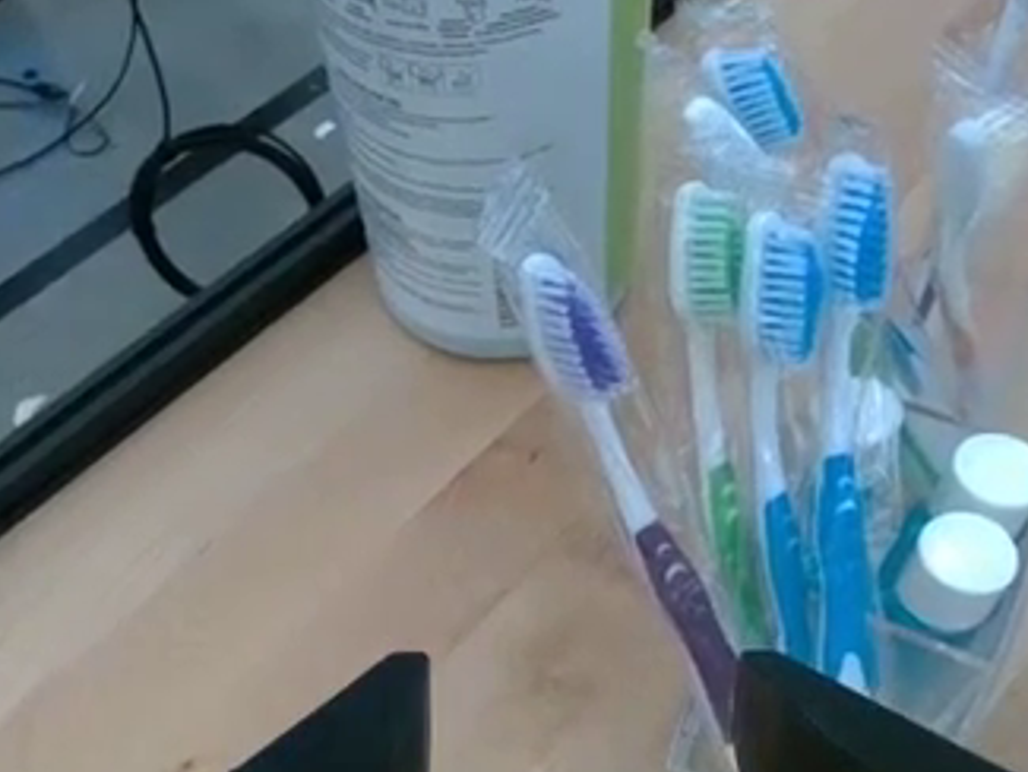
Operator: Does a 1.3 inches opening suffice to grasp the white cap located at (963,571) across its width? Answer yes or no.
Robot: Yes.
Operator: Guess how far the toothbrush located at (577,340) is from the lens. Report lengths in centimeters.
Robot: Depth: 20.0 centimeters.
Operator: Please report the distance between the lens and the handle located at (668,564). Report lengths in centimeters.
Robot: Estimated at 23.0 centimeters.
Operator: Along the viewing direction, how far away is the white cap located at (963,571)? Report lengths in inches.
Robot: Depth: 9.2 inches.
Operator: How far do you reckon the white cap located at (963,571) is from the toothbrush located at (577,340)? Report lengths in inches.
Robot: About 4.3 inches apart.
